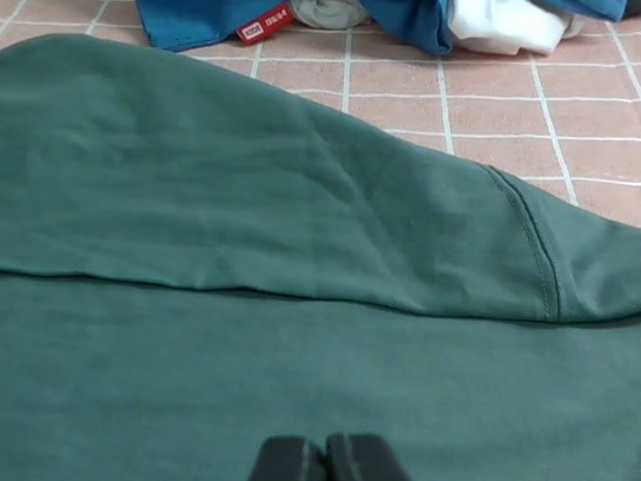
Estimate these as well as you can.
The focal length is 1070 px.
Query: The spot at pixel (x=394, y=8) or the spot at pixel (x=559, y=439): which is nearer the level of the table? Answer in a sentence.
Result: It's the spot at pixel (x=559, y=439).
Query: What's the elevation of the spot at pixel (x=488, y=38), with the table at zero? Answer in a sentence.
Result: It's 16 millimetres up.
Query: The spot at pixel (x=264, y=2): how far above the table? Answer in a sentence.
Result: Its height is 22 millimetres.
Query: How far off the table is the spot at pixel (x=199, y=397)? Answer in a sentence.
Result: Its height is 0 millimetres.
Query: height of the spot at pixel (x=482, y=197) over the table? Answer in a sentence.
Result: It's 21 millimetres up.
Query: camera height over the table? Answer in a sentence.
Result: The camera is at 244 millimetres.
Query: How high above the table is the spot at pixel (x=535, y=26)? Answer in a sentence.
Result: Its height is 17 millimetres.
